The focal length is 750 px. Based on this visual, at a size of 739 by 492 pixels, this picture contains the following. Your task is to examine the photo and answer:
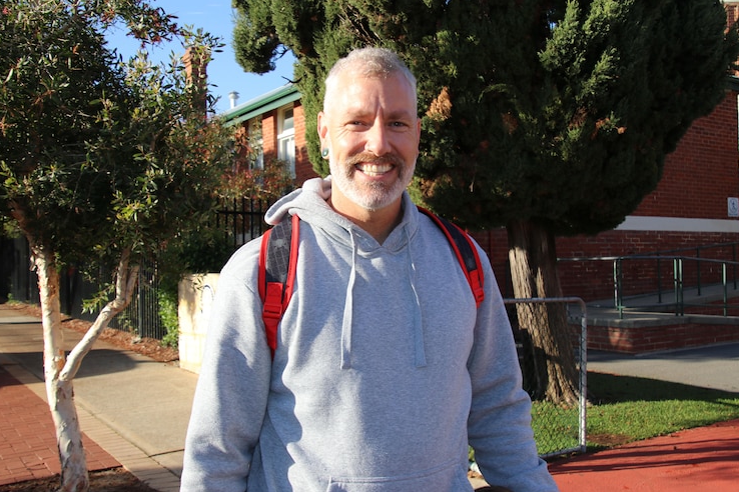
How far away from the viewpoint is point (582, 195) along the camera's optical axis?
633 cm

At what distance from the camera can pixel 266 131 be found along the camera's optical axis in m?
17.1

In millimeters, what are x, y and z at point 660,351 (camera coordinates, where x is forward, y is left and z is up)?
(10971, -4246, -1541)

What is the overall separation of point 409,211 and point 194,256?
8263mm

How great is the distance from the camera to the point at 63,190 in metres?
4.51

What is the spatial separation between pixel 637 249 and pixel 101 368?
9495mm

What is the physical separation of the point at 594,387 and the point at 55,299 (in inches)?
215

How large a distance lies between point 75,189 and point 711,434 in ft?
17.5

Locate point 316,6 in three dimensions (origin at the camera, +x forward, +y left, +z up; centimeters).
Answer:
(676, 48, 217)

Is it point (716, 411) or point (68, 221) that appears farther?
point (716, 411)

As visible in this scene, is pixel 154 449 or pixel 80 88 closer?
pixel 80 88

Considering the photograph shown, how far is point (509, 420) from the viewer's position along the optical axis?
7.20ft

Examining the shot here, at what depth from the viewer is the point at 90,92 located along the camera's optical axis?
4.92 m

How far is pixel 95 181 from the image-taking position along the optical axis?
181 inches

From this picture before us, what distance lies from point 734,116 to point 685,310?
560 cm

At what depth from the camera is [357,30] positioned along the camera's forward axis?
6.49m

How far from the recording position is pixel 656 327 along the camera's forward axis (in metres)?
10.9

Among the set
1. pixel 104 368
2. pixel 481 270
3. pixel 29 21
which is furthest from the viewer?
pixel 104 368

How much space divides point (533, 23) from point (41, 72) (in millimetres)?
3785

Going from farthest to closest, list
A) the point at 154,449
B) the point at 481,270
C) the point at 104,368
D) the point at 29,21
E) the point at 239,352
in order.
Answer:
the point at 104,368 > the point at 154,449 > the point at 29,21 > the point at 481,270 > the point at 239,352

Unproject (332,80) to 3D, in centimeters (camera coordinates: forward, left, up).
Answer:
(204, 10, 45)

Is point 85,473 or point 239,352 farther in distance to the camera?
point 85,473

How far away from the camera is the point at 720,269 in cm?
1499
